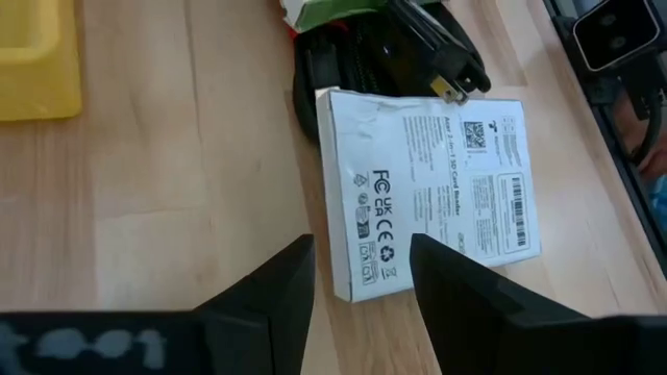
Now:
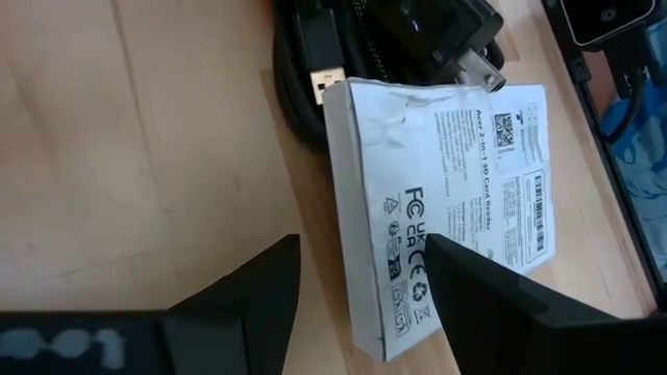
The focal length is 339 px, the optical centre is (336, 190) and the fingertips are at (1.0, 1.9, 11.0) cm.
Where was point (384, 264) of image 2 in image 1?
[353, 224]
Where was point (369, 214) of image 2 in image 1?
[341, 184]
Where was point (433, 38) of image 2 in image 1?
[408, 63]
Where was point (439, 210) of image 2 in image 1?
[405, 191]
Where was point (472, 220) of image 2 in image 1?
[440, 204]
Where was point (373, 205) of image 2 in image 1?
[344, 178]
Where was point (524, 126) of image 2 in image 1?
[499, 134]
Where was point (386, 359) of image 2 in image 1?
[352, 301]
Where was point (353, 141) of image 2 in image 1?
[331, 131]
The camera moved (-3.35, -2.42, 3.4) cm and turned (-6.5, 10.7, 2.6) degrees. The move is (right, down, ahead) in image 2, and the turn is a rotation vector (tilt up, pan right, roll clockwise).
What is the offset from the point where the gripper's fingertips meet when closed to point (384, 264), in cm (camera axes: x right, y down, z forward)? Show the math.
In image 1: (353, 224)
Lens distortion: small
With the camera's turn undone = (353, 224) rotated by (6.5, -10.7, -2.6) degrees = (290, 186)
Disparity in x = 290 - 384 = -94 px
Pixels from centre = 290 - 336 = -46 px
Depth = (focal length * move right - pixels from centre * move ahead) / disparity = (339 * (-3.35) - (-46) * 3.4) / (-94) = (-1135.65 - (-156.4)) / (-94) = -979.25 / (-94) = 10.4 cm
Right of the camera = (x - centre x) * depth / focal length = (384 - 336) * 10.4 / 339 = 1.5 cm
Down from the camera = (y - centre y) * depth / focal length = (264 - 190) * 10.4 / 339 = 2.3 cm
Offset = (right, down, depth) - fingertips = (1.5, 2.3, 10.4) - (1.0, 1.9, 11.0) = (0.5, 0.4, -0.6) cm
Between the fingers? yes
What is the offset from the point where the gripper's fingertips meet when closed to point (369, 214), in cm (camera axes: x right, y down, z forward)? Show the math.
In image 1: (341, 184)
Lens distortion: small
With the camera's turn undone = (341, 184) rotated by (6.5, -10.7, -2.6) degrees = (276, 146)
Disparity in x = 276 - 369 = -93 px
Pixels from centre = 276 - 336 = -60 px
Depth = (focal length * move right - pixels from centre * move ahead) / disparity = (339 * (-3.35) - (-60) * 3.4) / (-93) = (-1135.65 - (-204)) / (-93) = -931.65 / (-93) = 10.0 cm
Right of the camera = (x - centre x) * depth / focal length = (369 - 336) * 10.0 / 339 = 1.0 cm
Down from the camera = (y - centre y) * depth / focal length = (214 - 190) * 10.0 / 339 = 0.7 cm
Offset = (right, down, depth) - fingertips = (1.0, 0.7, 10.0) - (1.0, 1.9, 11.0) = (0.0, -1.2, -1.0) cm
Between the fingers? maybe
